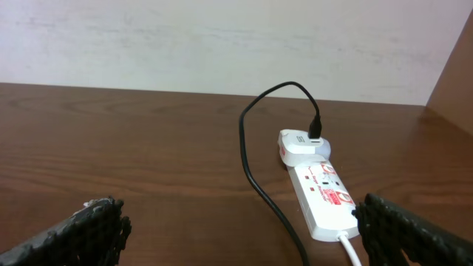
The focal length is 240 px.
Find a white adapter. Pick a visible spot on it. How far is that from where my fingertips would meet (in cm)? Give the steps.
Where the fingertips would meet: pixel (233, 219), depth ≈ 9.5 cm
White adapter: pixel (326, 200), depth ≈ 29.6 cm
Forward = object depth - fingertip depth = 29.6 - 9.5 = 20.1 cm
Right of the fingertips ≈ 11.4 cm
Down from the fingertips ≈ 5.0 cm
Straight-line distance = √(forward² + right² + down²) = √(20.1² + 11.4² + 5.0²) = 23.6 cm
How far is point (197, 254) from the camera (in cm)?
25.1
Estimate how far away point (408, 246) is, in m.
0.066
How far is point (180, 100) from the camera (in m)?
0.572
